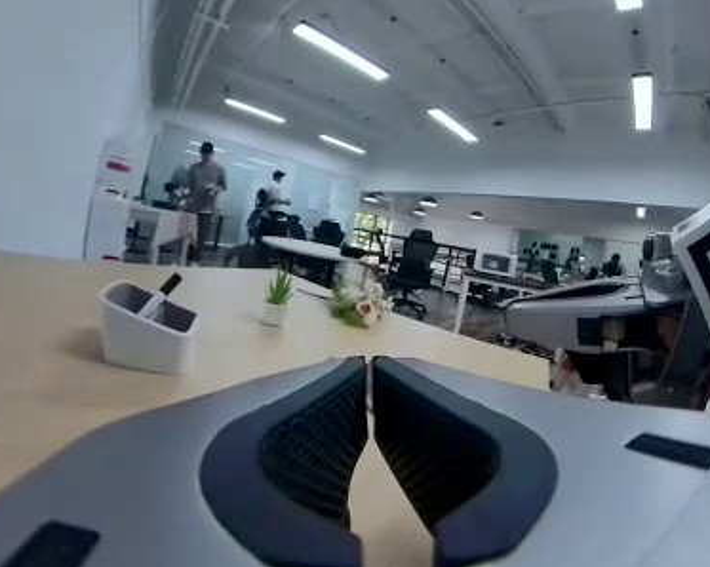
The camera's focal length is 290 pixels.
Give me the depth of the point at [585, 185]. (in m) about 3.86 m
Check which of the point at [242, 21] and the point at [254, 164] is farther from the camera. the point at [254, 164]
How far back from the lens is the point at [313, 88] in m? about 4.55 m
